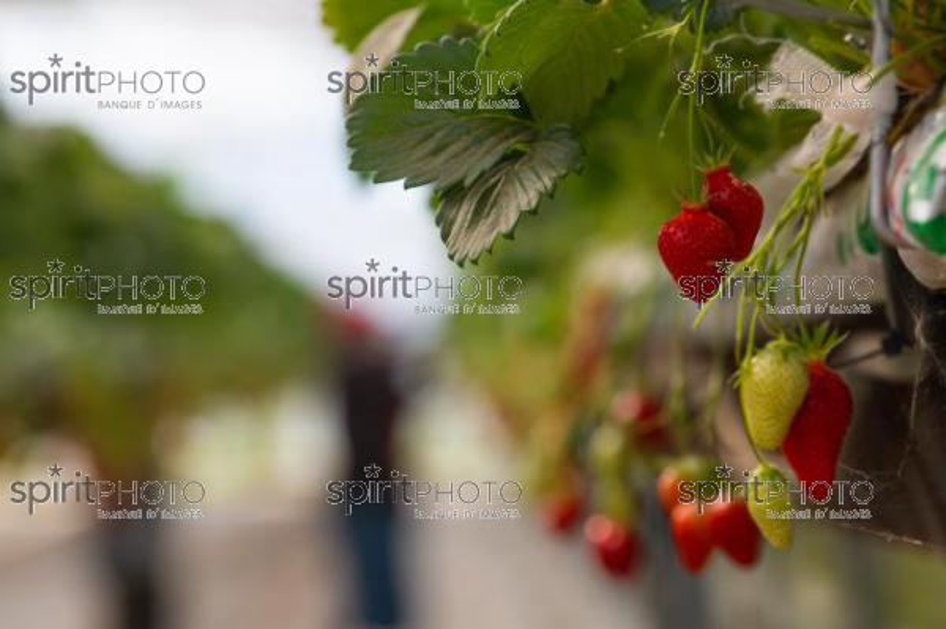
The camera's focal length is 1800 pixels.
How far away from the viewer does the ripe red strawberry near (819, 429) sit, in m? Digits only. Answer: 0.638
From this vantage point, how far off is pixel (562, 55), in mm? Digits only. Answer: 636
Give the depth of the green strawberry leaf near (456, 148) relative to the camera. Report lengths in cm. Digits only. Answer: 62.3
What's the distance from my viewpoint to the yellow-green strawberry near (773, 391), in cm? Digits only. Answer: 62.5
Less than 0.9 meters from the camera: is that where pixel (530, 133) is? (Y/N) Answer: Y
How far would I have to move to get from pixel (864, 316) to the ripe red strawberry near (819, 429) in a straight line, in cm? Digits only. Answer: 9.6
